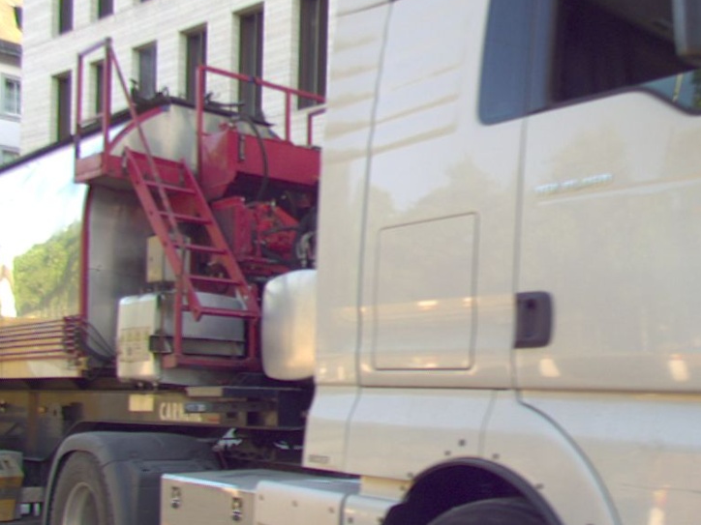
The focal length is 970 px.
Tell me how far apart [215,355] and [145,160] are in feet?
4.61

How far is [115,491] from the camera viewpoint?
571 cm

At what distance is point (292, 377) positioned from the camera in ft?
18.3

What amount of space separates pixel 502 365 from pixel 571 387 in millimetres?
304

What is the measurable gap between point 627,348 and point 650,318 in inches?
4.3

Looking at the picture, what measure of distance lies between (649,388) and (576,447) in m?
0.30

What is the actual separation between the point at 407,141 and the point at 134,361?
2881 mm

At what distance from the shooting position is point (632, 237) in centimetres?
282

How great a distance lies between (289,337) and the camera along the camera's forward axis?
18.5 feet

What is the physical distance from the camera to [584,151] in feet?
9.99

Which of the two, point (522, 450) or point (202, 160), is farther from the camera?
point (202, 160)

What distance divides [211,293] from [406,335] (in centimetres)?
274

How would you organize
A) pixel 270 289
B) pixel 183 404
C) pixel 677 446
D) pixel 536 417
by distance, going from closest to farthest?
pixel 677 446 < pixel 536 417 < pixel 183 404 < pixel 270 289

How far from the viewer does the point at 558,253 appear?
3083 mm

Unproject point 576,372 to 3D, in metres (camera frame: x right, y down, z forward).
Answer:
(0.71, 0.33, 2.96)

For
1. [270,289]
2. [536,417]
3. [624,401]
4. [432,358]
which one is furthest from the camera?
[270,289]

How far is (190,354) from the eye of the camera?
19.8 feet

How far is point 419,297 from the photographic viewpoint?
144 inches

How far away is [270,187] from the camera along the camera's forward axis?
7.20 meters

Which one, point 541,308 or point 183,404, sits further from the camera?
point 183,404

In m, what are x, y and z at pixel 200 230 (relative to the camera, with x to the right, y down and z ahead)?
(-1.05, -0.21, 7.38)

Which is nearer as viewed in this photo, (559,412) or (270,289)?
(559,412)

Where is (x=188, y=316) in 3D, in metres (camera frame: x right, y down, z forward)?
(-0.94, 0.32, 6.01)
